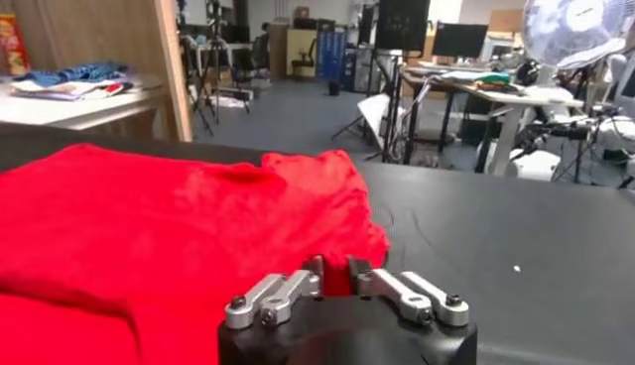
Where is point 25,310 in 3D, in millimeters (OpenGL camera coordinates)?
(-207, -86, -228)

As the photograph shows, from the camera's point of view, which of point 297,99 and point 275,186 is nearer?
point 275,186

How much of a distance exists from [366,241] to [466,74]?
167.8 centimetres

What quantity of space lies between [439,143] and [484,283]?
310.8cm

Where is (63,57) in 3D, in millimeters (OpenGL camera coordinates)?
(-1056, 540, -1331)

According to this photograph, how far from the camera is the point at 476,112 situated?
11.461 feet

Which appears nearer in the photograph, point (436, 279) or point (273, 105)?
point (436, 279)

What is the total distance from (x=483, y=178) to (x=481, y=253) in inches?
8.21

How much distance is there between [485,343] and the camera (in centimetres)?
23.3

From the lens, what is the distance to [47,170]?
432 mm

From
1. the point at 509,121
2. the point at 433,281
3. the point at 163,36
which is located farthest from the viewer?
the point at 509,121

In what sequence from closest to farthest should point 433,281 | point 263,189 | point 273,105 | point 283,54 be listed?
point 433,281
point 263,189
point 273,105
point 283,54

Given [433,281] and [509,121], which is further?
[509,121]

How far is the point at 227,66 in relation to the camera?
522.8 centimetres

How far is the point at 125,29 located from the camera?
1310 mm

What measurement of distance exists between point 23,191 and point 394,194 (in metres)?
0.45

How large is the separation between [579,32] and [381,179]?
1144mm

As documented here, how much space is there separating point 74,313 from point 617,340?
39.4 cm

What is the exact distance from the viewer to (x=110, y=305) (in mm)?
233

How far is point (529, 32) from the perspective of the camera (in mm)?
1189

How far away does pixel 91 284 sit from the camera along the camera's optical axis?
0.24 meters

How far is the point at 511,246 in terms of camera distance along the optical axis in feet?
1.13

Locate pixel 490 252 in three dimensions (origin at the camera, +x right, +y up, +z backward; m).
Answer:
(0.175, -0.066, -0.333)
